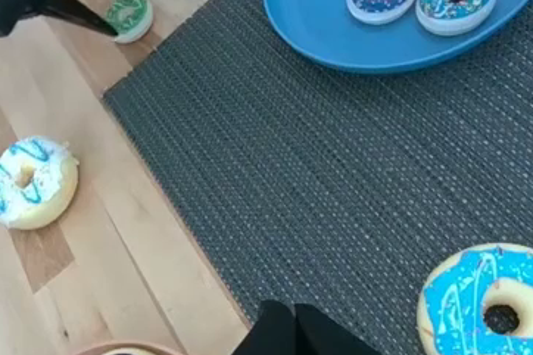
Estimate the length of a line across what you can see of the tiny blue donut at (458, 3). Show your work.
Real size ≈ 4.6 cm
Edge pixels: (418, 3), (493, 3)
Size in the image = 493 - 418 = 75 px
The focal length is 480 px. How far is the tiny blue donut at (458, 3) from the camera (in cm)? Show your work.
Distance from the camera = focal length · real size / size in the image = 480 · 4.6 / 75 = 29.4 cm
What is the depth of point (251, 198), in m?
0.350
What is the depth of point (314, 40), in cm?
36.4
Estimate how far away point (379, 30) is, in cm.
34.8
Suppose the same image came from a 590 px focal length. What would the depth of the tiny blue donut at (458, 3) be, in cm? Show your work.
Distance from the camera = focal length · real size / size in the image = 590 · 4.6 / 75 = 36.2 cm
